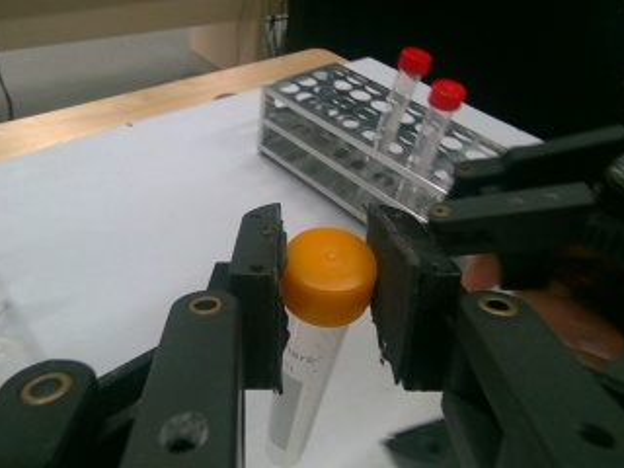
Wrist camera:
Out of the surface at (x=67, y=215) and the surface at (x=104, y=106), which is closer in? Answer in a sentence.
It's the surface at (x=67, y=215).
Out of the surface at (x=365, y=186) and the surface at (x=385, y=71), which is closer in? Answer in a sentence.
It's the surface at (x=365, y=186).
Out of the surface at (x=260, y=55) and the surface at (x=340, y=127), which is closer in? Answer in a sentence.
It's the surface at (x=340, y=127).
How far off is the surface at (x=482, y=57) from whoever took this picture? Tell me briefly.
1104 mm from the camera.
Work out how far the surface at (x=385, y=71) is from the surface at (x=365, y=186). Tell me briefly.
About 349 mm apart.
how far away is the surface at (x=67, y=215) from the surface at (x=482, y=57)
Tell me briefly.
Close to 1091 mm.
